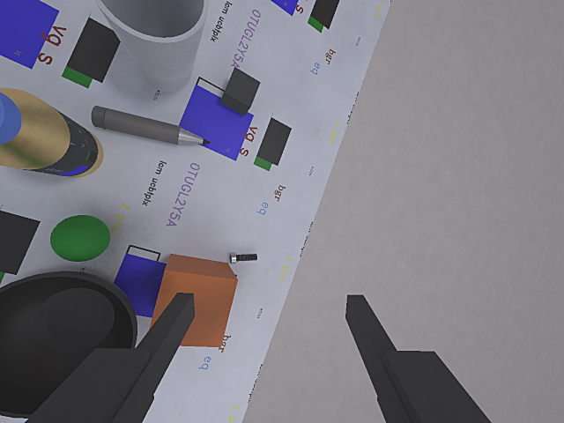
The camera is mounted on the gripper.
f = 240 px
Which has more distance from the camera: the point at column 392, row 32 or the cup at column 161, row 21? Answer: The point at column 392, row 32
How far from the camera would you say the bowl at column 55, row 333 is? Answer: ~218 mm
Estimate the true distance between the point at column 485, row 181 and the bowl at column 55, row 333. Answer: ~1884 mm
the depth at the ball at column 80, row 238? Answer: ~192 mm
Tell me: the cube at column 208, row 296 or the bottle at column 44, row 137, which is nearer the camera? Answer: The bottle
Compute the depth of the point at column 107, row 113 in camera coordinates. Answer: ~211 mm
